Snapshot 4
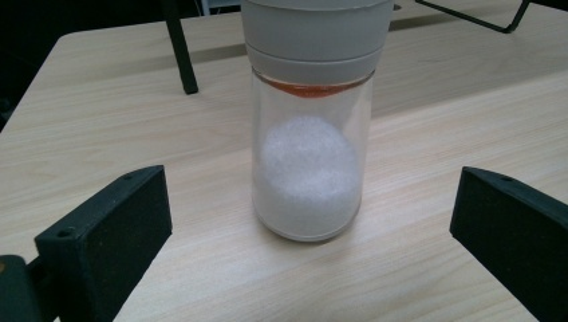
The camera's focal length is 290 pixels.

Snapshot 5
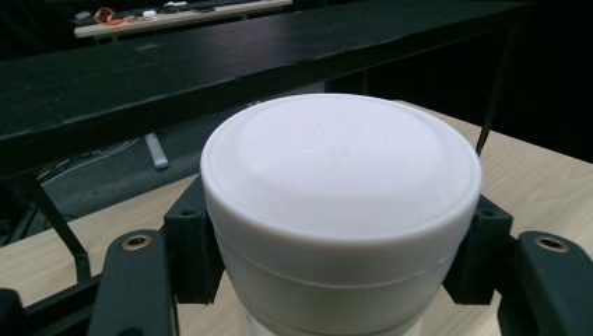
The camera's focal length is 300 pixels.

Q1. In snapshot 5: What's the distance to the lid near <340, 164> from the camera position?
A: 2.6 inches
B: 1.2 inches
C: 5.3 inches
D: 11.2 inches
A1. A

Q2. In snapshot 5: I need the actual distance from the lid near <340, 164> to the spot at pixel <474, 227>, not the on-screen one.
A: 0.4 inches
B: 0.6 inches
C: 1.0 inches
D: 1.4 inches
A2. D

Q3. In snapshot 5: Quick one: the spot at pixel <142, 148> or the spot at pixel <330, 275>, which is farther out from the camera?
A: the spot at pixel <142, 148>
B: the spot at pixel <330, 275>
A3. A

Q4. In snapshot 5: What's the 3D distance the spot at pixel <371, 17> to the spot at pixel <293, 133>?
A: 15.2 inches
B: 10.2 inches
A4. B

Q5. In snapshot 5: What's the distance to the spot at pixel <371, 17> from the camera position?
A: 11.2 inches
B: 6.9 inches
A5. A

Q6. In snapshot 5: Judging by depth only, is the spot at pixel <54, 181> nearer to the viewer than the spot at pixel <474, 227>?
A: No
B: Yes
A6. A

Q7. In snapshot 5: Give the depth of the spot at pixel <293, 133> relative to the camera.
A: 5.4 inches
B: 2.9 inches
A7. B

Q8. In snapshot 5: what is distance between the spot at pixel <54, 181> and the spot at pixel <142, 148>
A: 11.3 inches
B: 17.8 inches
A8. B

